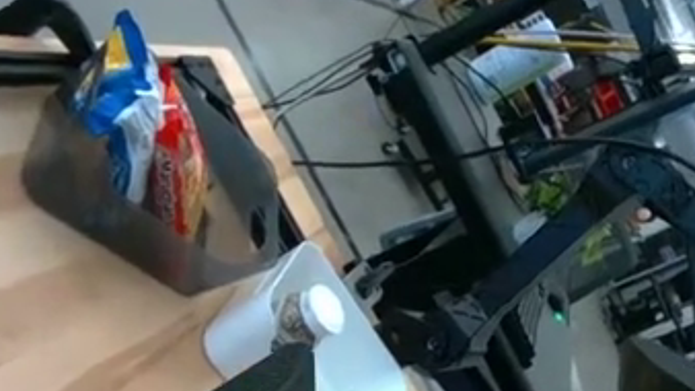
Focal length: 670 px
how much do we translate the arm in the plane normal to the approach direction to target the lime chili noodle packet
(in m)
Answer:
You'd go 0.213 m left and 0.002 m up.
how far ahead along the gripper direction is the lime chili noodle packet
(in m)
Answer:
I'd say 0.373 m.
